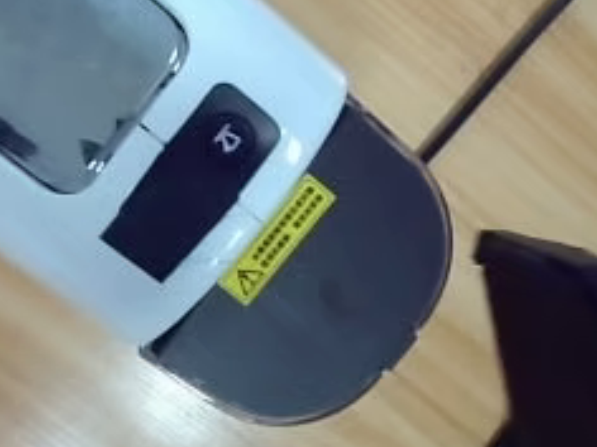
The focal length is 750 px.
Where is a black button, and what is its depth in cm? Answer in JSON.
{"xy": [201, 180], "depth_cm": 17.8}
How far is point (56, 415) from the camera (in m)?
0.410
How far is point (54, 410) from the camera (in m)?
0.410
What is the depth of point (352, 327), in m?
0.244
